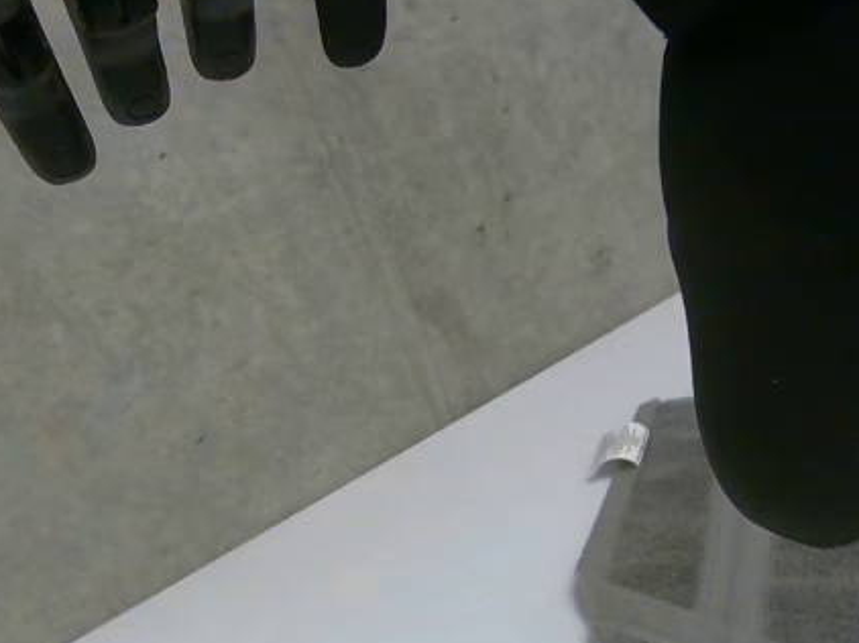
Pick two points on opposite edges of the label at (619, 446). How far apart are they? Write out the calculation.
Actual span ~ 3.9 cm
Edges: (597, 451), (647, 442)
Span in pixels = sqrt((647 - 597)**2 + (451 - 442)**2) = 51 px
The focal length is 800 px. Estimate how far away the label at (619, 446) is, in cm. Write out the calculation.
Depth = focal length * actual span / span in pixels = 800 * 3.9 / 51 = 61.2 cm
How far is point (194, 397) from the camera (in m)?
0.652
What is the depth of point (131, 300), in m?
0.620
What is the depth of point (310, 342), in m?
0.684
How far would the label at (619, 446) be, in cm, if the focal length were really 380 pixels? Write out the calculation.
Depth = focal length * actual span / span in pixels = 380 * 3.9 / 51 = 29.1 cm
